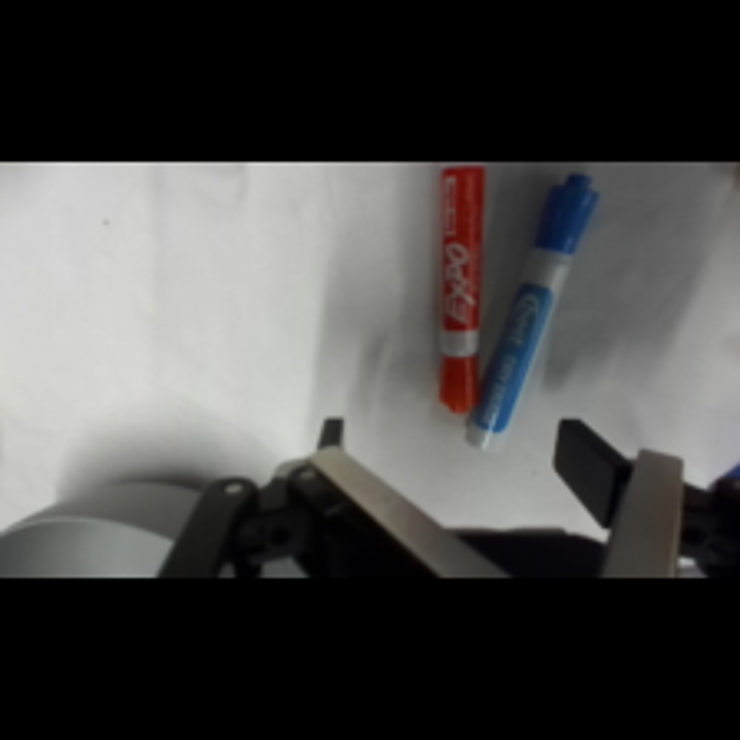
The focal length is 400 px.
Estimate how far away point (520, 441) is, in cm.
20.5
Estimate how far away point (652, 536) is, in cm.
7.8
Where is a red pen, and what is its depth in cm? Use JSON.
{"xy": [464, 183], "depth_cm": 15.9}
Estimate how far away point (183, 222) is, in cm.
18.7
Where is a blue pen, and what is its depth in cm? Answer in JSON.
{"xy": [569, 209], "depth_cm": 15.8}
